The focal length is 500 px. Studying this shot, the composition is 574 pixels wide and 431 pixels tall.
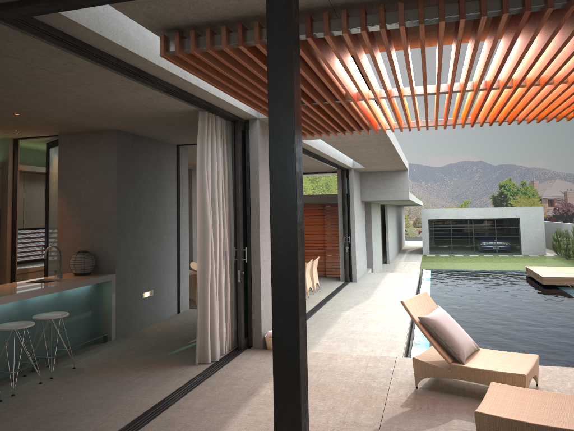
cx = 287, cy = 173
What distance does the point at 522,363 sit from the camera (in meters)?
4.62

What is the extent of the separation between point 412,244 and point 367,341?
3306cm

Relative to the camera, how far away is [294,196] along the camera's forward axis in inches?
84.9

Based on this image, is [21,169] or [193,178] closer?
[21,169]

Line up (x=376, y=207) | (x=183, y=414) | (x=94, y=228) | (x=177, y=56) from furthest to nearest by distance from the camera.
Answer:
1. (x=376, y=207)
2. (x=94, y=228)
3. (x=183, y=414)
4. (x=177, y=56)

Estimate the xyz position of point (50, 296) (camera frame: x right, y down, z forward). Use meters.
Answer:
(-2.86, 1.48, 6.00)

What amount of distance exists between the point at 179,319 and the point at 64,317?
2.23 meters

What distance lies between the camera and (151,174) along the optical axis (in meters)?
7.97

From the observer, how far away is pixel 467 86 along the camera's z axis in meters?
4.59

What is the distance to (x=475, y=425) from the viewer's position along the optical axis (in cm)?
395

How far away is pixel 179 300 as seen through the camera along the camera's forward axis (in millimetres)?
8637

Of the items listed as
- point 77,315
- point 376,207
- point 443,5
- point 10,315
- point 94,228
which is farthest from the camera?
point 376,207

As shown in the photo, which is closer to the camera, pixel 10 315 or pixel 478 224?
pixel 10 315

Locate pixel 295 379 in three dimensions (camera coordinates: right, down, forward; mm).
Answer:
(37, 870, 2097)

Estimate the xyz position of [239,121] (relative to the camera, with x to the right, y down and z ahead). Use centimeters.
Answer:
(-62, -68, 643)

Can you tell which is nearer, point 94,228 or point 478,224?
point 94,228

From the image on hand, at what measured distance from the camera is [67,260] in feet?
23.7

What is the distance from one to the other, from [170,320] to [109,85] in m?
4.63

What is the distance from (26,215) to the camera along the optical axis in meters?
8.37

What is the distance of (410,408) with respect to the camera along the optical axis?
170 inches

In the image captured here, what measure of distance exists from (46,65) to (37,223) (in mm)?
5366

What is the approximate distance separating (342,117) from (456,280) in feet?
32.2

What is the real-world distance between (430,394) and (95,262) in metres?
4.81
